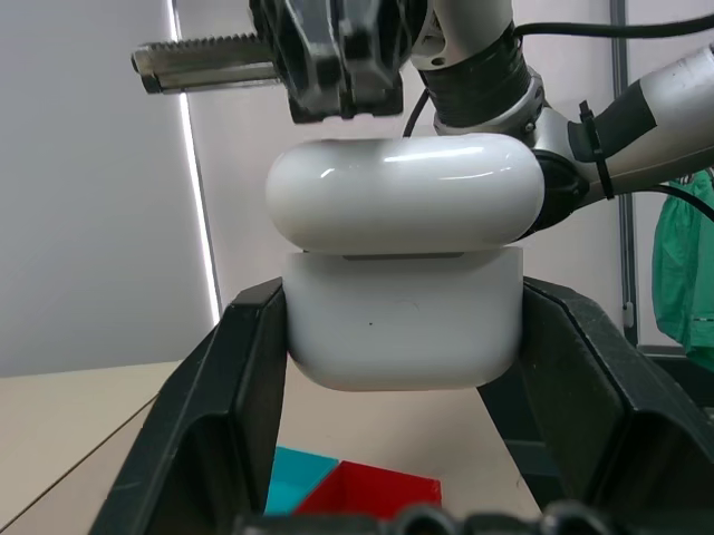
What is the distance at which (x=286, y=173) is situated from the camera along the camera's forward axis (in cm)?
7.9

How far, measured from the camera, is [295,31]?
6.5 centimetres

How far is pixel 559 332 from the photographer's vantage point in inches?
2.96

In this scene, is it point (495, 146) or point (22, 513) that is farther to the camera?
point (22, 513)

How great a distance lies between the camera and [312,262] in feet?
0.293

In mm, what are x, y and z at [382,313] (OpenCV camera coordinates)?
(5, 9, 88)

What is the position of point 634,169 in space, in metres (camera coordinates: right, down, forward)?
(0.175, -0.063, 0.271)

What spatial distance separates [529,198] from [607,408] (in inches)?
1.44

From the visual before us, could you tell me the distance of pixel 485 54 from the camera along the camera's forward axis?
0.232 m

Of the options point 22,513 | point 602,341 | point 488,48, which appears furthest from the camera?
point 22,513

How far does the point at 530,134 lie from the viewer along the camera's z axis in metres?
0.274

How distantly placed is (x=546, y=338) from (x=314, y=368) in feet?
0.151

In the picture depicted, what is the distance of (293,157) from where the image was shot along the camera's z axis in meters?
0.080

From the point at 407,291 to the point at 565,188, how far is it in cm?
23.2

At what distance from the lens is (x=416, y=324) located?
0.088 meters

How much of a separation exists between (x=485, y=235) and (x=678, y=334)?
0.991 meters

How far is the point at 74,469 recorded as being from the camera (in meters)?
0.446

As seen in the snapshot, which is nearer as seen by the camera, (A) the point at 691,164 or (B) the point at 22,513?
(A) the point at 691,164

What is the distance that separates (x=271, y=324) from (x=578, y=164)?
261mm

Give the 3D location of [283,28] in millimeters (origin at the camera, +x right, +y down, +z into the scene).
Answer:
(-11, -37, 67)

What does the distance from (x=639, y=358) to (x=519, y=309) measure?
0.027 meters

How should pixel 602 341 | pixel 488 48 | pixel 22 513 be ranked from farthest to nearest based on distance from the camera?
pixel 22 513, pixel 488 48, pixel 602 341

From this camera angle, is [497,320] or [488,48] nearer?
[497,320]
